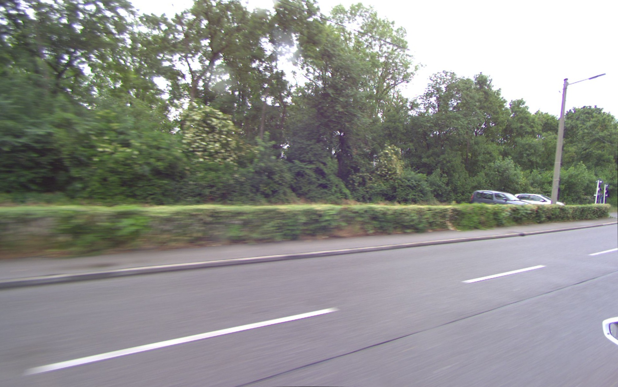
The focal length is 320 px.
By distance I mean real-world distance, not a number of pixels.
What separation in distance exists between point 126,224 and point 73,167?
41.9 feet

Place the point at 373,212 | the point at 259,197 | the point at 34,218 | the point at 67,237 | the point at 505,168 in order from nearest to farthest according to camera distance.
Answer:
1. the point at 34,218
2. the point at 67,237
3. the point at 373,212
4. the point at 259,197
5. the point at 505,168

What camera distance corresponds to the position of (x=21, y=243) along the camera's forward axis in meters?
6.27

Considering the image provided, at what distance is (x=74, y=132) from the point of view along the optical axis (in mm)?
16799

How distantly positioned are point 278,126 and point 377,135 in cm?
1192

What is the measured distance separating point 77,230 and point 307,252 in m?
4.97

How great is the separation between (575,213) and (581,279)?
20116 millimetres

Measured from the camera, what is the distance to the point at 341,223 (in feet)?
33.9

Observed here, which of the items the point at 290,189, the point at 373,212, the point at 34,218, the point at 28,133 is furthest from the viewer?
the point at 290,189

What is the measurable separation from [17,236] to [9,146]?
1296cm

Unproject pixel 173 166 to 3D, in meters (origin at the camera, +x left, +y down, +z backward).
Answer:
(8.13, -1.63, -18.61)

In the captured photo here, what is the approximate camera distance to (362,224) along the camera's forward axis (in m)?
10.8

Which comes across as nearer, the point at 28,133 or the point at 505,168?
the point at 28,133

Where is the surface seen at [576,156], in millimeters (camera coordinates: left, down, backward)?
(-36346, -5199, -43457)

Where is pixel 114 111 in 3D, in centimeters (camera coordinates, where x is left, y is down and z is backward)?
(1162, -475, -1869)

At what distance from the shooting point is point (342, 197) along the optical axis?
2692 cm

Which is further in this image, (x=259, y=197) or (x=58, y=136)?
(x=259, y=197)

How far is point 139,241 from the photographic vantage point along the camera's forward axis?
725 centimetres

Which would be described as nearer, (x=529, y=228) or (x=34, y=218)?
(x=34, y=218)

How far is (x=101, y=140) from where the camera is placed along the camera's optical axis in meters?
17.4

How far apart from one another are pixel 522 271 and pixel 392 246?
331 cm

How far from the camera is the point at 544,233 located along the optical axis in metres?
13.3

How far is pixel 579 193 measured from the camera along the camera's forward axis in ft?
124
